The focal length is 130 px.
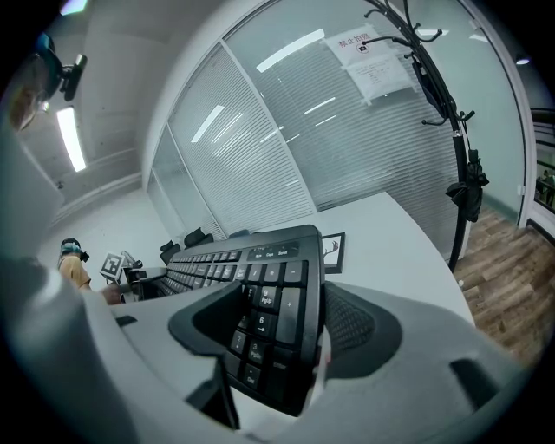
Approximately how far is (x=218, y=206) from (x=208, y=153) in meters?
0.532

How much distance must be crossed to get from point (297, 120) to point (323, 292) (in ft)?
2.784

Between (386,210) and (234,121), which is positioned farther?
(234,121)

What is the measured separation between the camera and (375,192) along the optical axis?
25.93 inches

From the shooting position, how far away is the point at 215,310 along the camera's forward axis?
67mm

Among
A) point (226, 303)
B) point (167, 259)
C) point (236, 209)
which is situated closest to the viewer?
point (226, 303)

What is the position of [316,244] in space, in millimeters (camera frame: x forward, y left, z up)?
(105, -31, -23)

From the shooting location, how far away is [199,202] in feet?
4.590

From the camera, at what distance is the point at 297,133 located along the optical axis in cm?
70.0

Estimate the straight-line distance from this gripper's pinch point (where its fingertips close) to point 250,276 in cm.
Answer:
1.9

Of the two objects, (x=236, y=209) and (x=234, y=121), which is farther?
(x=236, y=209)

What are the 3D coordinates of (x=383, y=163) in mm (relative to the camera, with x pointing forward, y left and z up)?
(568, -572, 291)

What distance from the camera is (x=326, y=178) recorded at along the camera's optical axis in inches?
29.61

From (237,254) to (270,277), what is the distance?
0.148 ft

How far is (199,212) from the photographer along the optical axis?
1.501 metres

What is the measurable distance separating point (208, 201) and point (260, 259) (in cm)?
143.6

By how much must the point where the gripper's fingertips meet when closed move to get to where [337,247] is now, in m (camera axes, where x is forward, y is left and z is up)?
(0.322, -0.214, -0.056)

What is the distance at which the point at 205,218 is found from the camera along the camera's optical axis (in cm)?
149.4

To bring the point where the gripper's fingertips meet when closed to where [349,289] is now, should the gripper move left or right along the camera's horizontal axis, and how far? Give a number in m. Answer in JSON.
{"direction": "right", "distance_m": 0.057}

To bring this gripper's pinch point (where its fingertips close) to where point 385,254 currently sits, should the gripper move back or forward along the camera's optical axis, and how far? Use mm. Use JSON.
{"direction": "forward", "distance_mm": 194}

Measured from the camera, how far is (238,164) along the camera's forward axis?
3.136 ft

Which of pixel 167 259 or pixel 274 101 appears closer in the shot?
pixel 274 101

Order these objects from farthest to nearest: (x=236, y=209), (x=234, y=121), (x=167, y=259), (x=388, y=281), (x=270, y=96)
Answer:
(x=167, y=259) → (x=236, y=209) → (x=234, y=121) → (x=270, y=96) → (x=388, y=281)

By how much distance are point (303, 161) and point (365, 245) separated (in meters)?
0.599

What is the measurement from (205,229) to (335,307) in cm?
187.0

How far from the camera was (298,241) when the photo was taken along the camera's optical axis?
0.111 m

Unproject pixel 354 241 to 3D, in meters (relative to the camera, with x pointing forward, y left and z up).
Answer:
(0.425, -0.270, -0.089)
